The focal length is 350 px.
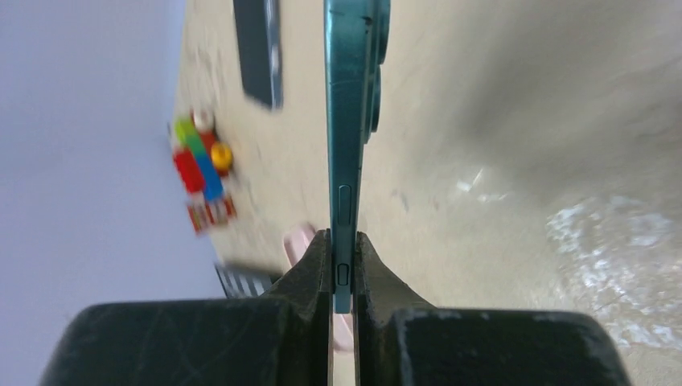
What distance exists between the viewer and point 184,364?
3.1 centimetres

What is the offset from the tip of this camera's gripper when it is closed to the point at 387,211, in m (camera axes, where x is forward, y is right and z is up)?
(0.124, 0.033, 0.016)

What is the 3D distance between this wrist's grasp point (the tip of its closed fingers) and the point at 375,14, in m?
0.105

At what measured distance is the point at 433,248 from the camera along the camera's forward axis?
0.806 ft

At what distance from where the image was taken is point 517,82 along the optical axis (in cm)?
16.7

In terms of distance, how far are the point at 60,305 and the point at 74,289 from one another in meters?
0.033

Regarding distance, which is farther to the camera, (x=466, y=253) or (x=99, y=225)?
(x=99, y=225)

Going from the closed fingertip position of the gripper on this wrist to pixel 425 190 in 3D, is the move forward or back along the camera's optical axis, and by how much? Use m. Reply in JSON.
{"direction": "forward", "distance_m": 0.086}

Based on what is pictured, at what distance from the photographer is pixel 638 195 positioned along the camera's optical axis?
0.143 meters

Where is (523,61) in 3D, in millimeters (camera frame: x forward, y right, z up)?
(161, 82, 64)

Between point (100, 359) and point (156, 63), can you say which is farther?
point (156, 63)

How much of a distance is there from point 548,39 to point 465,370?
16.6 cm

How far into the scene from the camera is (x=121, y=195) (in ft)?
2.551

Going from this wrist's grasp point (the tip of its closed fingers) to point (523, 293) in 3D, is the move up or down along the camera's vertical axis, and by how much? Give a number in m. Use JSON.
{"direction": "down", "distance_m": 0.029}

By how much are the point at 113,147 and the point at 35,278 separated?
30.4 cm

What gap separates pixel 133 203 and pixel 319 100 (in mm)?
678

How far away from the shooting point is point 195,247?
0.817 metres

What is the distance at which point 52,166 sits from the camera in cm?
73.3

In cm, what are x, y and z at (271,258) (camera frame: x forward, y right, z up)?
(50.9, -11.1, -8.8)

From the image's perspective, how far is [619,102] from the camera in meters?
0.138

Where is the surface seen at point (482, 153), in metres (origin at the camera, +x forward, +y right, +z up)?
(0.193, 0.075, 0.024)

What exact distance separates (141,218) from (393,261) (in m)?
0.707

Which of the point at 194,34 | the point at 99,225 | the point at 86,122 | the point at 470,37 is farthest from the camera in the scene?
the point at 99,225

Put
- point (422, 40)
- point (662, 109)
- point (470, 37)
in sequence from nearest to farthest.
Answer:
point (662, 109), point (470, 37), point (422, 40)

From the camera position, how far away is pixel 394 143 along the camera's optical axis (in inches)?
9.56

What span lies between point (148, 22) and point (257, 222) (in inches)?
13.13

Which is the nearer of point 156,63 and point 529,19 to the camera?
point 529,19
